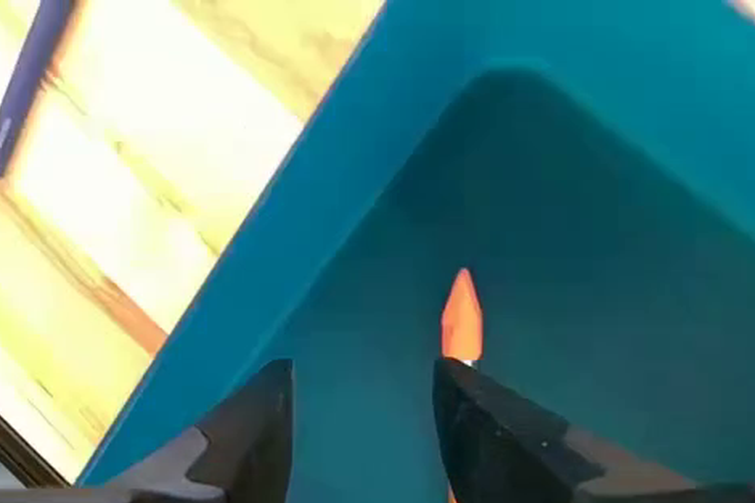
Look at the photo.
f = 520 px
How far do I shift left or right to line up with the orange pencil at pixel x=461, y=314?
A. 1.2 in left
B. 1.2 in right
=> B
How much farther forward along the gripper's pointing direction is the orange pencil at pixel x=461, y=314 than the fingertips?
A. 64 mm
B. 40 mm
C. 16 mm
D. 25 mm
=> B
